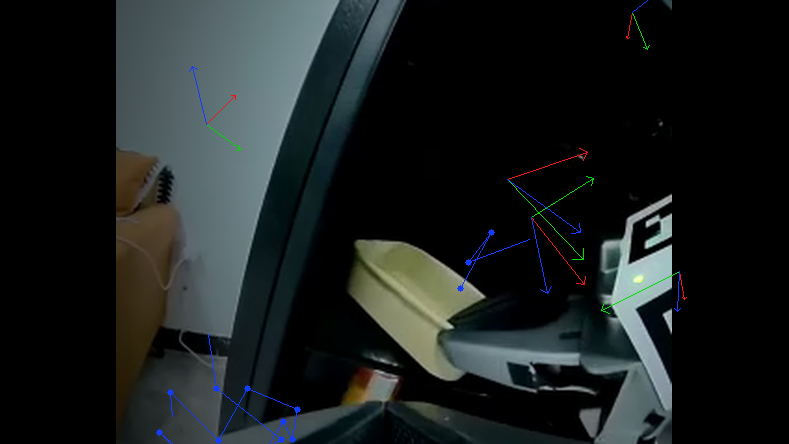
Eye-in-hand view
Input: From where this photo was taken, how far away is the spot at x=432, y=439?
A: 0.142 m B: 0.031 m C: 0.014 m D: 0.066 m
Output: D
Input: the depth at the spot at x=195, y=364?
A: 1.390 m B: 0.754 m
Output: B
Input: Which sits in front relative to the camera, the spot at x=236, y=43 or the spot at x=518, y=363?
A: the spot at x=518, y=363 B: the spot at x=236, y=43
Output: A
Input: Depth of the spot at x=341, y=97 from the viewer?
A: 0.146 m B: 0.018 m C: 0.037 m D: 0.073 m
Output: A
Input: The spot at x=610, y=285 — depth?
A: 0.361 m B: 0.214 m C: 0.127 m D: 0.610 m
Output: C
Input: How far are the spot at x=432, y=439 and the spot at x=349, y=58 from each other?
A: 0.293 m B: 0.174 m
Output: B
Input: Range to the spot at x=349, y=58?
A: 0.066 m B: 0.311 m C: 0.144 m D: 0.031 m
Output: C
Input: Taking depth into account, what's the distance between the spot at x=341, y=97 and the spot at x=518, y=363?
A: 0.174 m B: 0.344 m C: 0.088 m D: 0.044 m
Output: A
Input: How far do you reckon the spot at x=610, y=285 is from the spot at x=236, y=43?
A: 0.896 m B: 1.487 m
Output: A
